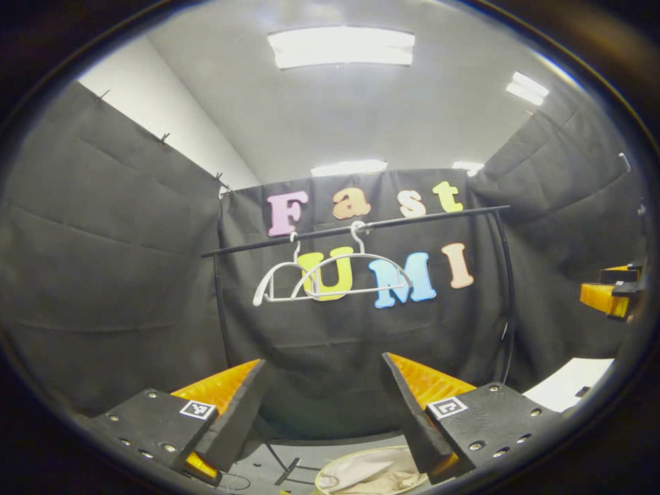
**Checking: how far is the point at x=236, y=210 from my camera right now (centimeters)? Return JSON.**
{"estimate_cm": 118.3}

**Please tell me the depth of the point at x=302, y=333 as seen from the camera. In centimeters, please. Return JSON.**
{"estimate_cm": 86.5}

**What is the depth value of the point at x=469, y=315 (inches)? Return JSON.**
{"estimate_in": 30.7}

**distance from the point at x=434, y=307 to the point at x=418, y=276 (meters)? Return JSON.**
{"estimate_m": 0.172}

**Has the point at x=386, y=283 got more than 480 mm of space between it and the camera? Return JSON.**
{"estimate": true}

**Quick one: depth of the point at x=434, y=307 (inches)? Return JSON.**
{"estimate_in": 32.8}

